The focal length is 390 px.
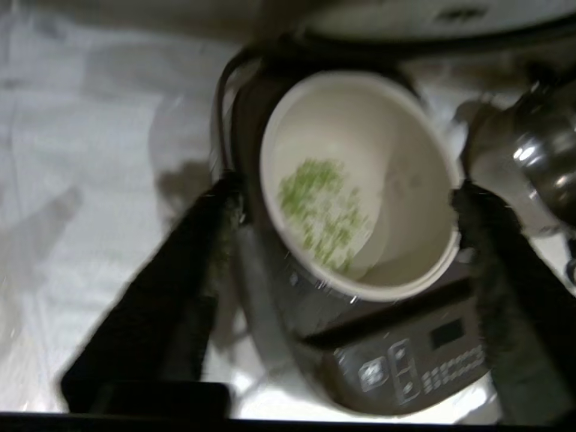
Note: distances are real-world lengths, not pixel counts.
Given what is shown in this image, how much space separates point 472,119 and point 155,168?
525mm

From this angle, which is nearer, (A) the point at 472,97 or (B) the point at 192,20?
(B) the point at 192,20

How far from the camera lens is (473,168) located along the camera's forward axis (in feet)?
2.057

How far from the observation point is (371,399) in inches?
12.75

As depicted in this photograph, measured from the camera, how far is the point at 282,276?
319 millimetres

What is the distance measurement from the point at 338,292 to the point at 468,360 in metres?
0.154

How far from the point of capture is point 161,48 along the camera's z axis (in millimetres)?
498

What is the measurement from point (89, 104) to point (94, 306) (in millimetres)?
224

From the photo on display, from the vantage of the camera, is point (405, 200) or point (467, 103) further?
point (467, 103)

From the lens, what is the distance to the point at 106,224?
43.7cm

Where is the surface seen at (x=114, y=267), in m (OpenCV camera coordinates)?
(-0.183, 0.055, 0.428)

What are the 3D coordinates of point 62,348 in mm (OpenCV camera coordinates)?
(-217, 128, 389)

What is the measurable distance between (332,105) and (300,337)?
0.251m

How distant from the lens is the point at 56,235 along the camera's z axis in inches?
16.32

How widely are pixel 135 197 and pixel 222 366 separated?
0.214m

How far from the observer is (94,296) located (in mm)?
413

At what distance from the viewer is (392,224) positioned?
0.459m

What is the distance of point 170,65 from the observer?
1.642ft

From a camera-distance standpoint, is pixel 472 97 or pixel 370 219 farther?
pixel 472 97

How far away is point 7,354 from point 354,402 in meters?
0.315

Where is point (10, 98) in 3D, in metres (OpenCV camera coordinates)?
(-0.284, -0.121, 0.421)
